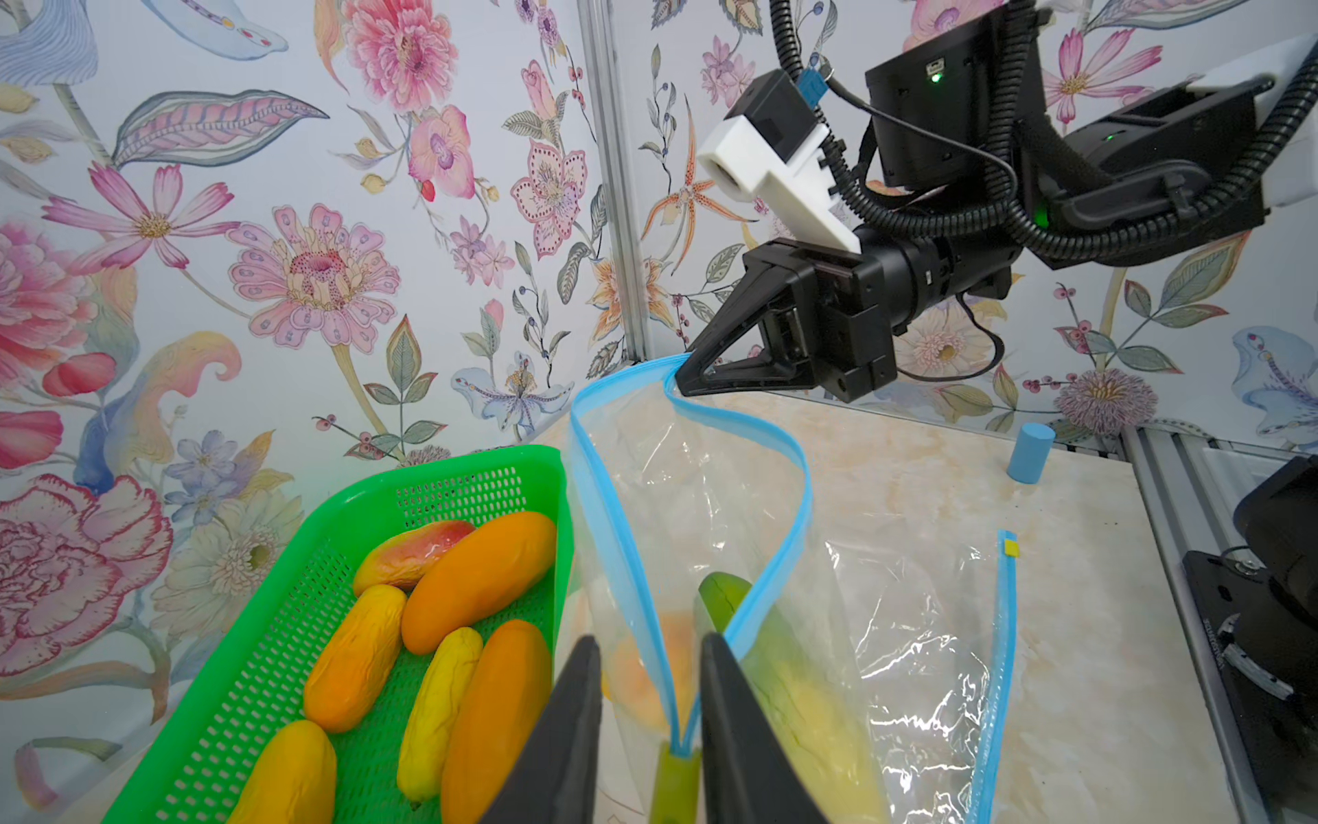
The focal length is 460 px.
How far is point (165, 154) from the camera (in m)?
0.371
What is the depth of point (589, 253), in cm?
80.4
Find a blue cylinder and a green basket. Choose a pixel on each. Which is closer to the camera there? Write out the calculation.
Blue cylinder: pixel (1032, 450), depth ≈ 49.6 cm
Green basket: pixel (244, 696), depth ≈ 33.2 cm
Comparison: 33.2 < 49.6
Closer to the camera: green basket
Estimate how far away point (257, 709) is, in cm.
33.7
